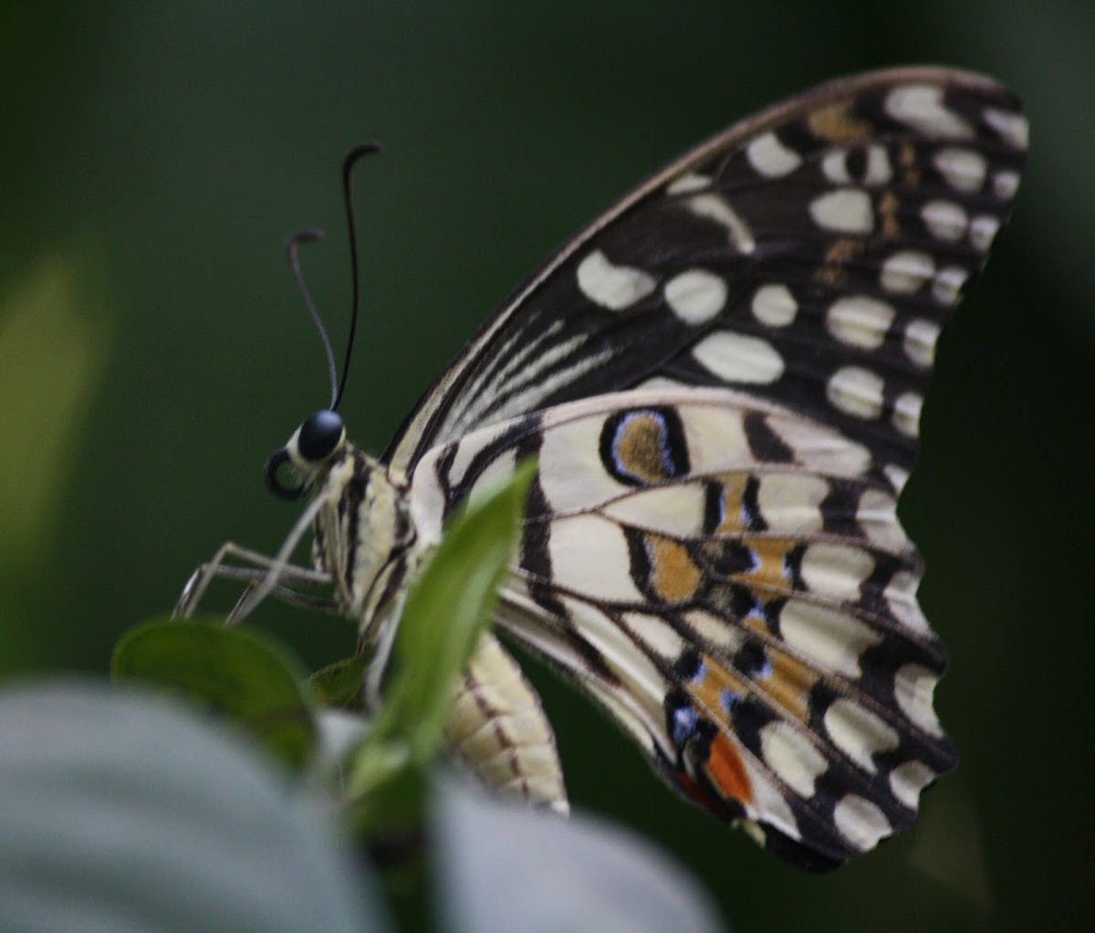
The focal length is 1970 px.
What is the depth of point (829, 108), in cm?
12.9
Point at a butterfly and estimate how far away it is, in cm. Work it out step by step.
Location: (705, 467)
Endpoints: (527, 796), (922, 67)
Span in the image = √((922 − 527)² + (796 − 67)²) = 829 px
Actual span ≈ 5.4 cm
Depth = focal length × actual span / span in the image = 1970 × 5.4 / 829 = 12.8 cm
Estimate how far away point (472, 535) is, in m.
0.072
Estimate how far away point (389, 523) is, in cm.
11.6
